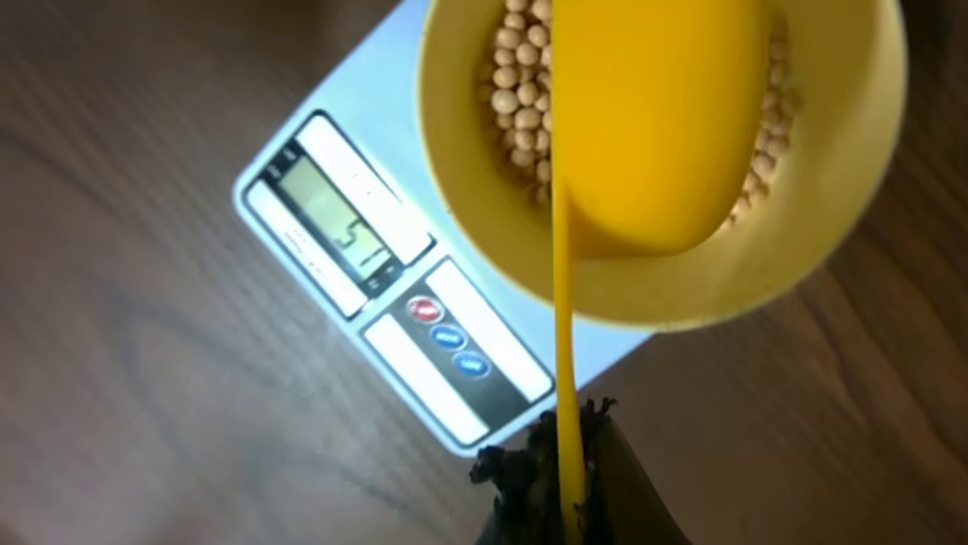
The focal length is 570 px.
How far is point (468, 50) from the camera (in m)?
0.16
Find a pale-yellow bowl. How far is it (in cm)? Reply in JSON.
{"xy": [686, 290], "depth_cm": 16.3}
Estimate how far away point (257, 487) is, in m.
0.28
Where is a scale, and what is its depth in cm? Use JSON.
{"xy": [338, 199], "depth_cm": 22.2}
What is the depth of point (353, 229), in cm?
22.4
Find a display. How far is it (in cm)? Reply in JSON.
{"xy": [348, 234], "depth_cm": 22.5}
